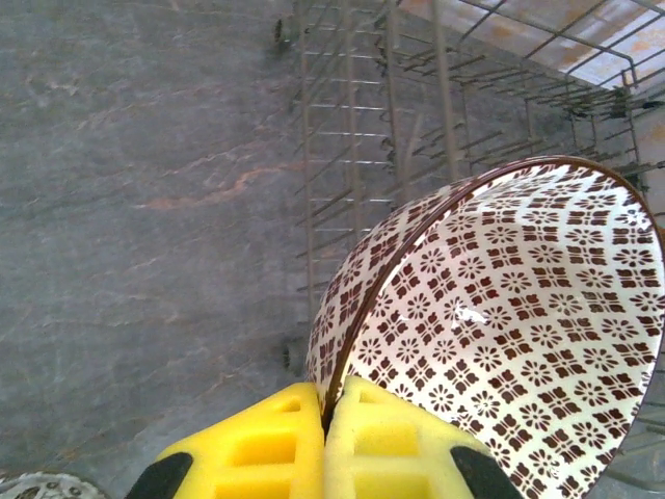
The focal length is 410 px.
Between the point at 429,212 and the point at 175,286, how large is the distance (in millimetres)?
316

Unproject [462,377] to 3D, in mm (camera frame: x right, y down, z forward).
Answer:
(51, 48, 155)

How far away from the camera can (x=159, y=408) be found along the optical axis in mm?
334

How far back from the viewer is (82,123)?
35.1cm

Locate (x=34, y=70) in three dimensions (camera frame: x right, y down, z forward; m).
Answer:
(-0.249, -0.153, 0.344)

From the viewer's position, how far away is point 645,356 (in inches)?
5.11

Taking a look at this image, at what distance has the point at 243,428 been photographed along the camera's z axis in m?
0.070

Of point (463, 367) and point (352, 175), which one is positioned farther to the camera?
point (352, 175)

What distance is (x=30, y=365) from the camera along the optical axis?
1.001 feet

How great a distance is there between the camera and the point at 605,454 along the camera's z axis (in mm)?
130

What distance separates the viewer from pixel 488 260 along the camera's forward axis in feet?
0.479

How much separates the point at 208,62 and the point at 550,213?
38.6 cm

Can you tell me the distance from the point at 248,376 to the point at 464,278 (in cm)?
27.1

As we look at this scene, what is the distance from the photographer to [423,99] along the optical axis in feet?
1.704

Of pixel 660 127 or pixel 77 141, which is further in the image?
pixel 660 127

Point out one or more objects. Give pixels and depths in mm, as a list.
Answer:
- brown-patterned bowl [500,334]: 155 mm

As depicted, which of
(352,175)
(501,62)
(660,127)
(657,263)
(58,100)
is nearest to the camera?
(657,263)

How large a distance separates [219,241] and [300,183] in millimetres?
105
